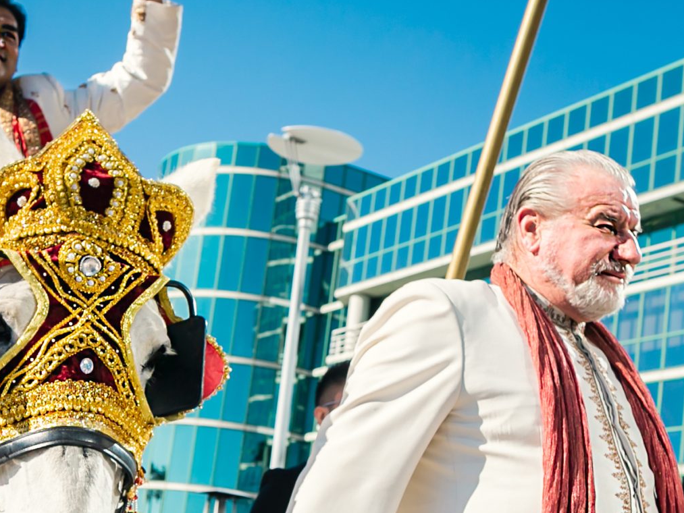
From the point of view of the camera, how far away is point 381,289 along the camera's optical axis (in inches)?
1915

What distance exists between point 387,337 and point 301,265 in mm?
16652

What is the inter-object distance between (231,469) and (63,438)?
50634 millimetres

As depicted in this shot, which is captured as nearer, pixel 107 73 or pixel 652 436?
pixel 652 436

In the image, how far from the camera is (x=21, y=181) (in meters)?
3.12

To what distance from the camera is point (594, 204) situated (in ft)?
8.97

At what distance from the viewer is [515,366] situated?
2605 mm

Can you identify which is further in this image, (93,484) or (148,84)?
(148,84)

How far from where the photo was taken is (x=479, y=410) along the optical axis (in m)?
2.56

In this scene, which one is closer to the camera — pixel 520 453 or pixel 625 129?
pixel 520 453

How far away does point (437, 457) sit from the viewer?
2.55m

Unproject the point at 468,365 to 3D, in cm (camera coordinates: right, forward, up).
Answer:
(25, 257, -21)

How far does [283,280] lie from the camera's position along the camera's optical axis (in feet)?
175

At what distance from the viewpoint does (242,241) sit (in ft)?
175

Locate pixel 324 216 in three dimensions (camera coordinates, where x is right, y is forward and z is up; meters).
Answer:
(-0.71, 54.30, 1.62)

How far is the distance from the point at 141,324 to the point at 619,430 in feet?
3.49

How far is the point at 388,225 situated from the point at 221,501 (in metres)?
35.2

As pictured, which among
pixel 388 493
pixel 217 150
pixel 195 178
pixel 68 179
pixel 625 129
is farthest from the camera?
pixel 217 150

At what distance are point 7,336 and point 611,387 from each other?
129 centimetres

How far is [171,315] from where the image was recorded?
3073 mm

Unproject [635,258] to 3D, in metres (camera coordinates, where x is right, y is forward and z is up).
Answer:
(0.61, 2.78, -0.01)

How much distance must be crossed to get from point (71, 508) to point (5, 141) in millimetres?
1326

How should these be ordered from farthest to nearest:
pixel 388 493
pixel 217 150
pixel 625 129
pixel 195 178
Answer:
pixel 217 150 → pixel 625 129 → pixel 195 178 → pixel 388 493
